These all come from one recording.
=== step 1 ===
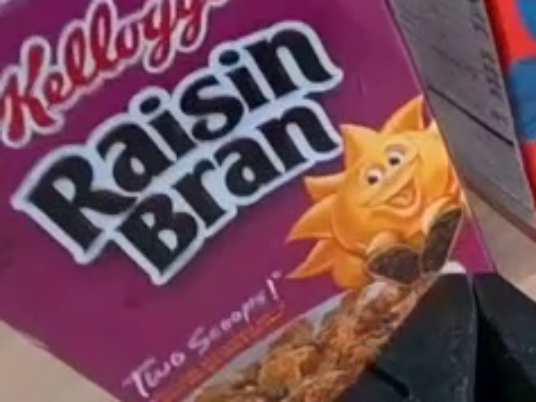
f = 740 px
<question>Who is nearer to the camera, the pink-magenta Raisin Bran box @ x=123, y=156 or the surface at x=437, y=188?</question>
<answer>the pink-magenta Raisin Bran box @ x=123, y=156</answer>
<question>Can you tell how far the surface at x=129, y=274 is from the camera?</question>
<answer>116mm</answer>
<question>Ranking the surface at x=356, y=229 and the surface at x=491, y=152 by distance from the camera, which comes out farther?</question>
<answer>the surface at x=491, y=152</answer>
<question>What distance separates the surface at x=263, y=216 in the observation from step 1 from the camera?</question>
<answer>121mm</answer>
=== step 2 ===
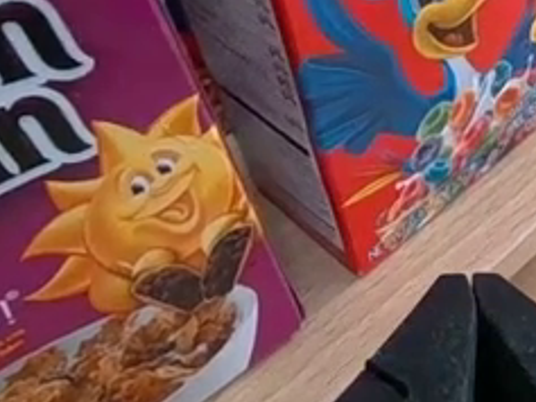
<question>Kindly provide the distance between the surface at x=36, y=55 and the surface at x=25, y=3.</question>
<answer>7mm</answer>
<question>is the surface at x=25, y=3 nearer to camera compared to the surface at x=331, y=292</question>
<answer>yes</answer>
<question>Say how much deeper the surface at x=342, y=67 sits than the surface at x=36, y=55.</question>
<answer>29mm</answer>
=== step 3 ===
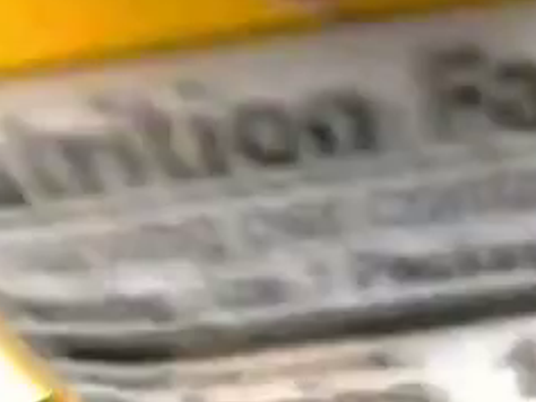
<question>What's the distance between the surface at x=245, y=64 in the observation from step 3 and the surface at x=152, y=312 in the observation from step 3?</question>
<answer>20mm</answer>
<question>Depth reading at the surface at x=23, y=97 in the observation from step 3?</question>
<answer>44mm</answer>
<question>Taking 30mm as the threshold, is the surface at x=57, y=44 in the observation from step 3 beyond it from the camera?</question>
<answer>yes</answer>
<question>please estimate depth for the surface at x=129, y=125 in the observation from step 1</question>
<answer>102mm</answer>
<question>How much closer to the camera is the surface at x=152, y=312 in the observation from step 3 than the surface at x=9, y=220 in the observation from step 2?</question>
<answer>57mm</answer>
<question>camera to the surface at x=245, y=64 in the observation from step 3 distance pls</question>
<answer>40mm</answer>
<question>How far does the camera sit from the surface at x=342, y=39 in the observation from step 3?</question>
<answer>39mm</answer>
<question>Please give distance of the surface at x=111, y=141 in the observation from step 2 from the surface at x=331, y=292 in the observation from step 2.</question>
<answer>76mm</answer>
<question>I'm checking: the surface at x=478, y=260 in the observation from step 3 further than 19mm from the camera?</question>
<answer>yes</answer>
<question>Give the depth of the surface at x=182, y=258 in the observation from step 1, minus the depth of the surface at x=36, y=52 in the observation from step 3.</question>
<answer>77mm</answer>
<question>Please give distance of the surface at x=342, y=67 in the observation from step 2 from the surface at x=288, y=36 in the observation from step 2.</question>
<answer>14mm</answer>
